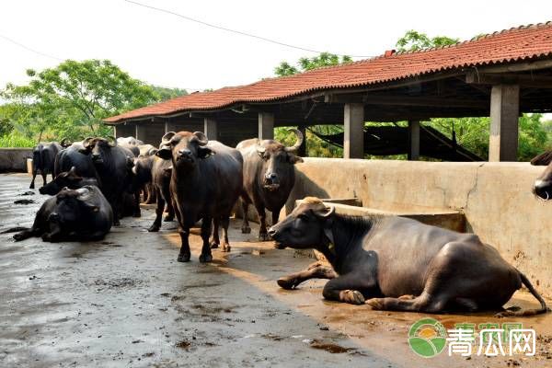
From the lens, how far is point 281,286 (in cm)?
663

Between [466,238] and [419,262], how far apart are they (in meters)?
0.48

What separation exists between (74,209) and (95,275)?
9.68 ft

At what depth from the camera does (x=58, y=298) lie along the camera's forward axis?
20.3 ft

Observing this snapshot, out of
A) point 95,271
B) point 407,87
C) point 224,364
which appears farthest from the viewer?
point 407,87

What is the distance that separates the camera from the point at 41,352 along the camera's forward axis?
14.5ft

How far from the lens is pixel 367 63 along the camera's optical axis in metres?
16.2

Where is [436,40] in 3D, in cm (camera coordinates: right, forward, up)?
(867, 3272, 773)

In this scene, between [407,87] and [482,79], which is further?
[407,87]

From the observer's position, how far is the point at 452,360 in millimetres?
4223

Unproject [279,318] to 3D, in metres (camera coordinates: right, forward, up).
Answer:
(0.03, 5.36, -1.19)

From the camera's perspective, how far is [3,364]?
165 inches

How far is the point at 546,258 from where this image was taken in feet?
20.1

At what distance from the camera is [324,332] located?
16.1 ft

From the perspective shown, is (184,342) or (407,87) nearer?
(184,342)

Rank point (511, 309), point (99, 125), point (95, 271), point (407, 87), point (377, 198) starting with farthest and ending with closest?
point (99, 125), point (407, 87), point (377, 198), point (95, 271), point (511, 309)

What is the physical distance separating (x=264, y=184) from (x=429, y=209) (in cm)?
317

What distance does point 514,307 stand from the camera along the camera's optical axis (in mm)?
5531

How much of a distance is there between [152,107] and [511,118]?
70.6ft

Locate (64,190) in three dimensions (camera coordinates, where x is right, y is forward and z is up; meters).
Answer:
(-3.56, 10.20, -0.12)

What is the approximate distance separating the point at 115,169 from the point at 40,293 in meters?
6.71

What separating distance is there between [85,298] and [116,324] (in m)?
1.12

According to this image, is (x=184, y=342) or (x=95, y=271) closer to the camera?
(x=184, y=342)
